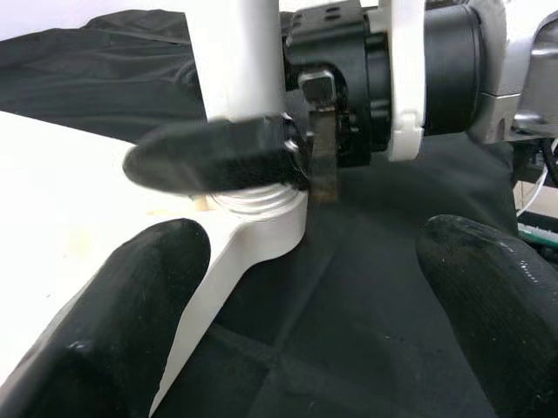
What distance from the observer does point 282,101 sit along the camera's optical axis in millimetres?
143

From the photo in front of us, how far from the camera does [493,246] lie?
0.073 meters

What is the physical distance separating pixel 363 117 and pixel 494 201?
165 millimetres

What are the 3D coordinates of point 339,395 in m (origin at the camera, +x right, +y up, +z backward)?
(0.025, -0.083, -0.156)

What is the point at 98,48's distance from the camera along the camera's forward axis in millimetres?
506

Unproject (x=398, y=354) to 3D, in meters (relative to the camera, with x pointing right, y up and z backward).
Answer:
(0.055, -0.070, -0.168)

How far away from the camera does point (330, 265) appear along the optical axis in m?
0.209

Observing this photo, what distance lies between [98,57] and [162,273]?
51.4 centimetres

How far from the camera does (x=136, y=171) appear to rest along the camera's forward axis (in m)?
0.140

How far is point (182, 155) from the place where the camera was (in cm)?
12.5

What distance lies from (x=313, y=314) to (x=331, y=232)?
5.9 cm

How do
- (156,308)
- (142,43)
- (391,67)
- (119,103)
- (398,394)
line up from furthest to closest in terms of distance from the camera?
(142,43) → (119,103) → (398,394) → (391,67) → (156,308)

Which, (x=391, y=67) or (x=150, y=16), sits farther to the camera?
(x=150, y=16)

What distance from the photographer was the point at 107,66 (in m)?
0.458

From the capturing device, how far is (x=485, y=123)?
12.8 centimetres

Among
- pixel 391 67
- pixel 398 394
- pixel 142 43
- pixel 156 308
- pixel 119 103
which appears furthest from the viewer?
pixel 142 43

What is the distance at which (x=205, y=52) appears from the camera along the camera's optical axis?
13.2cm

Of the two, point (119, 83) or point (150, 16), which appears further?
point (150, 16)

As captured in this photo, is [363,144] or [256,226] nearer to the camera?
[363,144]

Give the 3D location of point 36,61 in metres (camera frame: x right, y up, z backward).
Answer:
(-0.339, 0.203, -0.487)

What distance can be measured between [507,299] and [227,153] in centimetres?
8.8

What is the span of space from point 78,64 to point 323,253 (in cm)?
45.4

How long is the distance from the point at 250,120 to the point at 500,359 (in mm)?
94
